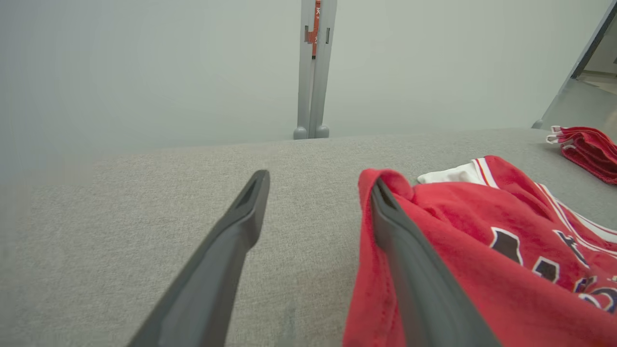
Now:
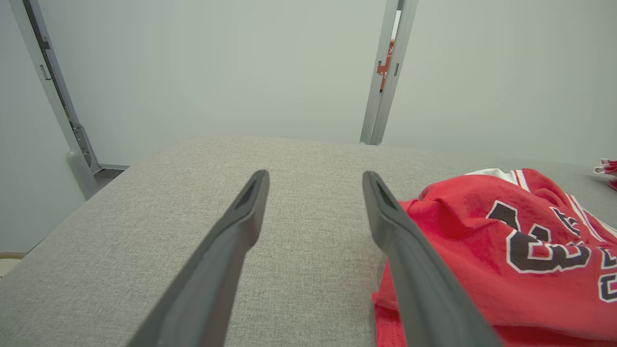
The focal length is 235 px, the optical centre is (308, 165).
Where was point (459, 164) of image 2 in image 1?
[411, 155]
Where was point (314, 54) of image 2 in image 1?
[220, 20]
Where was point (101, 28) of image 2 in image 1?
out of view
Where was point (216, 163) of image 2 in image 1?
[60, 221]
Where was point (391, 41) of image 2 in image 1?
[317, 1]
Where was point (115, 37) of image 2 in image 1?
out of view
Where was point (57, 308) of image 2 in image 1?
out of view
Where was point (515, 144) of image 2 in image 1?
[455, 108]
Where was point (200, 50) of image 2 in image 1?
[51, 27]
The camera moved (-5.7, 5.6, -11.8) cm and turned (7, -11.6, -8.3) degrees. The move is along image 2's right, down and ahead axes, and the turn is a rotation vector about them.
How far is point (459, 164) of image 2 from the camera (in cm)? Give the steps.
Match in image 1: (411, 155)
Lens distortion: small
Corrected for the turn = (411, 155) rotated by (-7, 11.6, 8.3) degrees = (473, 205)
Disparity in y = 205 - 164 = 41 px
Pixels from centre = 205 - 165 = 40 px
Depth = (focal length × move down - pixels from centre × move ahead) / disparity = (235 × 5.6 - 40 × (-11.8)) / 41 = (1316 - (-472)) / 41 = 1788 / 41 = 43.6 cm
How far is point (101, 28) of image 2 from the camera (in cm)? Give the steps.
Match in image 1: out of view, so can't triangulate
Depth by eye ≈ 63.3 cm
